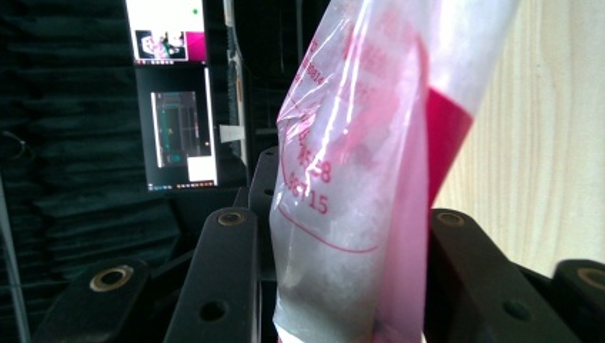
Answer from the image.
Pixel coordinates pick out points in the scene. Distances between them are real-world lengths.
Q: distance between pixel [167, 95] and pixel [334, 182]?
2.25 m
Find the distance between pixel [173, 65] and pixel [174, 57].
0.05 m
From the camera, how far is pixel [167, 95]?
2.05 m
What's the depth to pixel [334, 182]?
0.06 m
